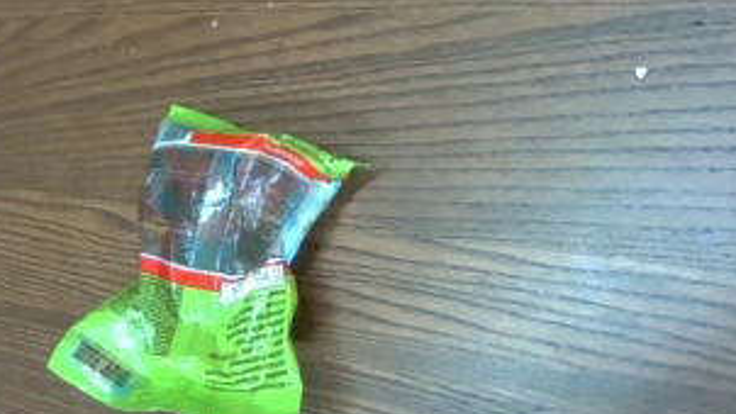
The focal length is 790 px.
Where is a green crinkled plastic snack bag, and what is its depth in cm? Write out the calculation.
Position in the image: (181, 349)
Opposite edges: (167, 410), (244, 132)
Size in the image = sqrt((244 - 167)^2 + (410 - 132)^2) = 288 px
Physical size: about 14.8 cm
Depth = focal length * physical size / size in the image = 790 * 14.8 / 288 = 40.6 cm
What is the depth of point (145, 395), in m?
0.407
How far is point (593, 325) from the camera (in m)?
0.365
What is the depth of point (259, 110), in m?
0.459
